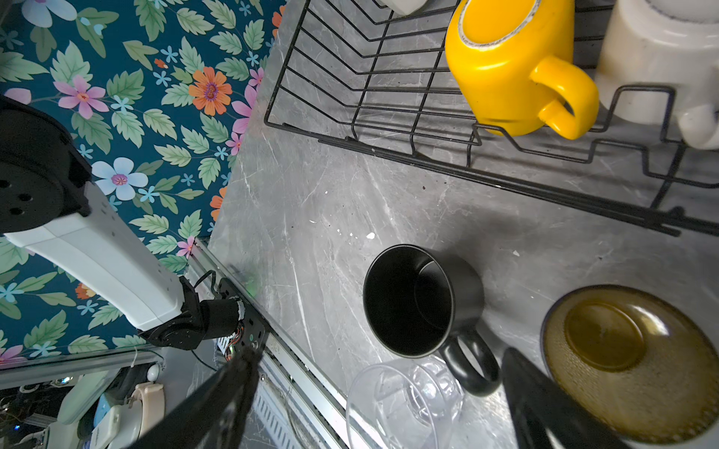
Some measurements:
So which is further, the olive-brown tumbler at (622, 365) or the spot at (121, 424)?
the spot at (121, 424)
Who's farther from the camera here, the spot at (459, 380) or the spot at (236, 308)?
the spot at (236, 308)
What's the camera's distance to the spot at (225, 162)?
695 mm
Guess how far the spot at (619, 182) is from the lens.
210 mm
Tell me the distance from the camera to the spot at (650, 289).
189 mm
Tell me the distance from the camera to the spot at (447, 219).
290 mm
